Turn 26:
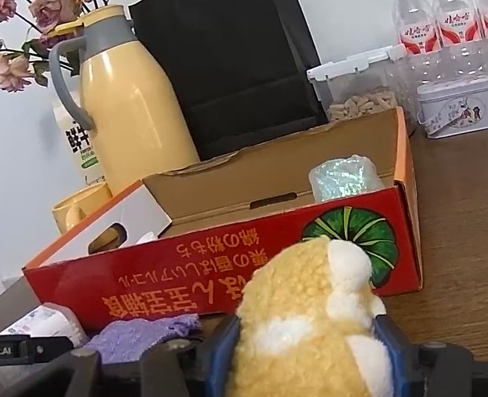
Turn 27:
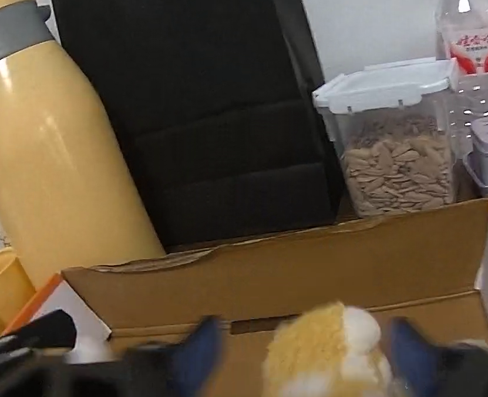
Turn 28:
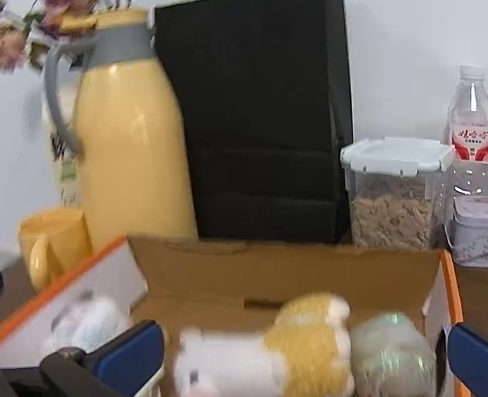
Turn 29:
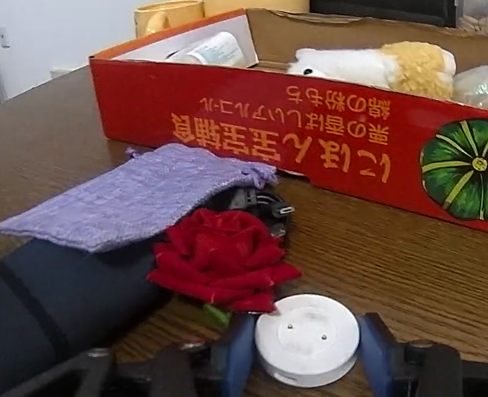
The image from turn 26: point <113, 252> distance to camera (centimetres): 30.6
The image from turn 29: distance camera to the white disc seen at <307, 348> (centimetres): 13.9
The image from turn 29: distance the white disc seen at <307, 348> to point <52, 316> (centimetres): 9.6
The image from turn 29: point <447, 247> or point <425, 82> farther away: point <425, 82>
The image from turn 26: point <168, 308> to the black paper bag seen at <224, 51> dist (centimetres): 43.1
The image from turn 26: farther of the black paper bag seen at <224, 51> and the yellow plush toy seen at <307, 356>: black paper bag
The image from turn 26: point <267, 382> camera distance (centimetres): 9.5
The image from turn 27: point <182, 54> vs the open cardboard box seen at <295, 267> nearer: open cardboard box seen at <295, 267>
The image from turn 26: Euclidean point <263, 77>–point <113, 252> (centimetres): 38.9
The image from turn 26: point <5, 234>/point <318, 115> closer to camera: point <318, 115>
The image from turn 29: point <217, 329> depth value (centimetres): 17.8
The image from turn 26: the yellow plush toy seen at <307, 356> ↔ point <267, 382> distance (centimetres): 1.1
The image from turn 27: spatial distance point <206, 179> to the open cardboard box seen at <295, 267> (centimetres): 19.6
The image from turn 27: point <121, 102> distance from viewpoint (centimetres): 45.3
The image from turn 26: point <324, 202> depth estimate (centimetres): 24.0
